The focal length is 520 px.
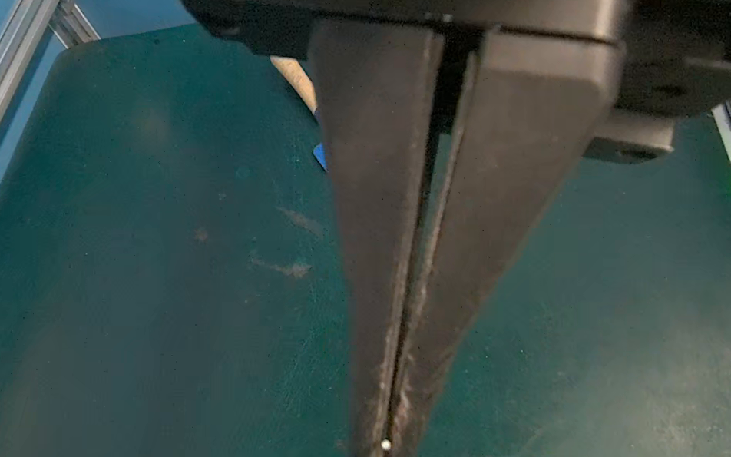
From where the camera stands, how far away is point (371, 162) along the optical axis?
0.087m

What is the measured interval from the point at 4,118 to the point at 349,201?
24.21 inches

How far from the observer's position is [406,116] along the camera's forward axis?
8.3 cm

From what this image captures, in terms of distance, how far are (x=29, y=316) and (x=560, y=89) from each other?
1.722 feet

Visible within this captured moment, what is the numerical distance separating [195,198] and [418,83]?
441mm

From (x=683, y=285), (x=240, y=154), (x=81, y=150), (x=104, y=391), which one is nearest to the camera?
(x=683, y=285)

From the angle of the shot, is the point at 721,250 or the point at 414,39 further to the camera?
the point at 721,250

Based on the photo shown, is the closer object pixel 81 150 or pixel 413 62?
pixel 413 62

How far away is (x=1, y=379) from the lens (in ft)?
1.424

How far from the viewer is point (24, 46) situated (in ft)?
1.791

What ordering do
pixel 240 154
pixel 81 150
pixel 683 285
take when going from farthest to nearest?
pixel 81 150 → pixel 240 154 → pixel 683 285

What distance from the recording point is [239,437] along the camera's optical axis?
37.5 centimetres

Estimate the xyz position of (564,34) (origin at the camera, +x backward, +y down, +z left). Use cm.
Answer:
(-7.7, -2.6, -2.8)

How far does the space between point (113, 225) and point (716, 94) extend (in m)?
0.503

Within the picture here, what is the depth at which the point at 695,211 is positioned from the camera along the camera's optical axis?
15.45 inches

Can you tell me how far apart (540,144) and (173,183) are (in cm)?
47.4

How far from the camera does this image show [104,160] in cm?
53.5

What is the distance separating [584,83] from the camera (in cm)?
7.6

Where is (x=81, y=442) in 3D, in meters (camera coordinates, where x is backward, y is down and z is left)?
(-0.395, 0.158, 0.228)

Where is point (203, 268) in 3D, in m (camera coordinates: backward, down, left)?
(-0.447, 0.034, 0.146)

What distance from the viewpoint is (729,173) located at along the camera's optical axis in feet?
1.315

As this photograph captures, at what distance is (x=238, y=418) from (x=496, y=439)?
183 millimetres

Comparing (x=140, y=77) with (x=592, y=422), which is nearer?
(x=592, y=422)
